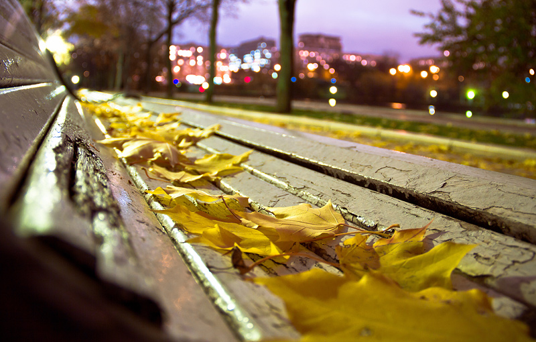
Question: In the real world, how wide is the leaf stem at column 288, row 254?
Answer: 0.2 centimeters

Question: How long do you think the leaf stem at column 288, row 254 is?
Answer: 7.5 centimeters

